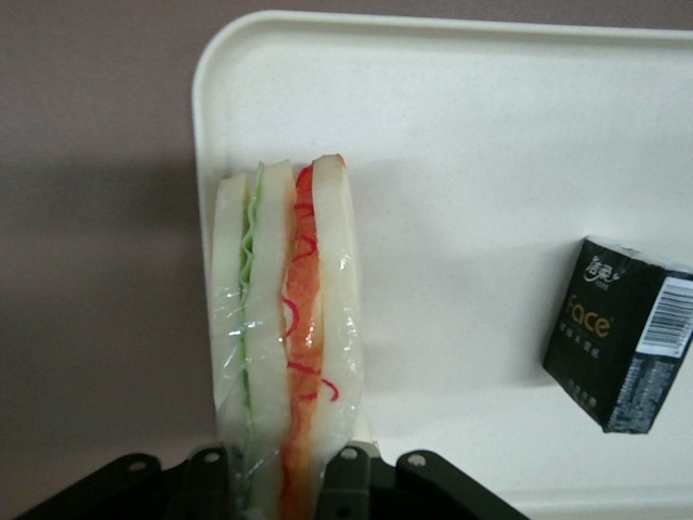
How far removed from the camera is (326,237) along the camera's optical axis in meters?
0.13

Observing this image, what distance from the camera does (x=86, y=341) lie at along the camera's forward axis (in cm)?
20.9

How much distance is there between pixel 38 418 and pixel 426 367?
0.673 ft

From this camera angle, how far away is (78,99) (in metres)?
0.18

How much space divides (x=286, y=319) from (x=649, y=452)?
260 millimetres

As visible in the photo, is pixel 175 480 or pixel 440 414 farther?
pixel 440 414

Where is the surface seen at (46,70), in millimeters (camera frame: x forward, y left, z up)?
(174, 126, 81)

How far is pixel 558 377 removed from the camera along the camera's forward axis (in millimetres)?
214

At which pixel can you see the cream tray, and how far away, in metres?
(487, 130), 0.193 metres

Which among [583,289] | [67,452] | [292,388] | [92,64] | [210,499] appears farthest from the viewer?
[67,452]

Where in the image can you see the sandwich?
(288, 325)

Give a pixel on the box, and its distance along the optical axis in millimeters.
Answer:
(628, 334), 176 millimeters

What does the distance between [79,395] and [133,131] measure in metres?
0.14

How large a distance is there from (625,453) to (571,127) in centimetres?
19.7

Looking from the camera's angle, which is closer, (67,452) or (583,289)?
(583,289)

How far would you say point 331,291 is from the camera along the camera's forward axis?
4.92 inches

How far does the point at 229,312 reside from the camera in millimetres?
122

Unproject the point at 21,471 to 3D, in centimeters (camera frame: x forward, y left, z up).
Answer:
(22.6, 17.7, -11.1)

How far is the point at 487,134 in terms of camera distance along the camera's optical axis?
19.4 cm

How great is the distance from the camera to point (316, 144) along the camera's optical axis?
0.19 meters
